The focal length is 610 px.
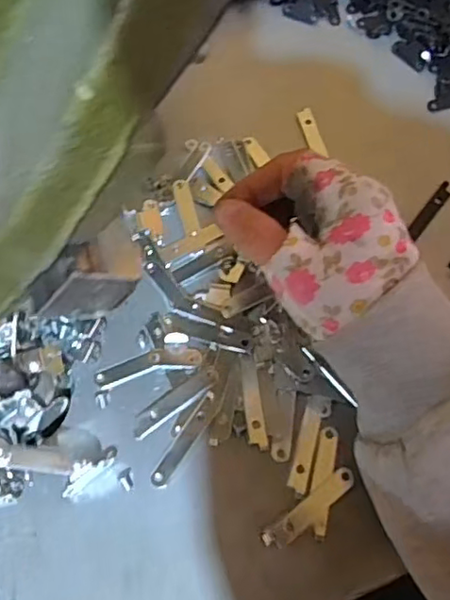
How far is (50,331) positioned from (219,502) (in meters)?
0.130

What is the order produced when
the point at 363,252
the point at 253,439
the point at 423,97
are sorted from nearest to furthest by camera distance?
the point at 363,252 < the point at 253,439 < the point at 423,97

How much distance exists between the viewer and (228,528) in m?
0.308

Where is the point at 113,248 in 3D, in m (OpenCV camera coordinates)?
(-0.066, -0.031, 0.364)

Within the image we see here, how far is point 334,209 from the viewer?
10.75 inches

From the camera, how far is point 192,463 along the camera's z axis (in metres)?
0.319

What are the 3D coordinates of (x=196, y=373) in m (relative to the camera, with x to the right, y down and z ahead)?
(-0.015, 0.039, 0.335)

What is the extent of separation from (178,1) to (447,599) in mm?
278

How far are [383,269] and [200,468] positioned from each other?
13.9 centimetres

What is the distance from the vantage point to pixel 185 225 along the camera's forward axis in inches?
14.64

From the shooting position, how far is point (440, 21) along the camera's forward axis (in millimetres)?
409

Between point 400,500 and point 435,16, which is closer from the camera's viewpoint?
point 400,500

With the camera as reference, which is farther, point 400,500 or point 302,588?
point 302,588

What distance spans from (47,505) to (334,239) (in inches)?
7.64

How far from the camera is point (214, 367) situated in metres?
0.335

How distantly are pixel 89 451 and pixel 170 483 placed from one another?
4.6 centimetres

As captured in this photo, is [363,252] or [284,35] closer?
[363,252]

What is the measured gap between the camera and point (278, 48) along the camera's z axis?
0.424 m

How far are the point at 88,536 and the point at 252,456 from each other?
8.9 centimetres

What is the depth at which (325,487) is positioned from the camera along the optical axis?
31.2 cm

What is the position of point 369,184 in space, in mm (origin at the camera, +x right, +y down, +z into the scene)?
(66, -53, 274)

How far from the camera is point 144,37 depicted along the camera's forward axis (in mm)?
96

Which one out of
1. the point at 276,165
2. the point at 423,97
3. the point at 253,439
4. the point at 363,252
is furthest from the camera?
the point at 423,97
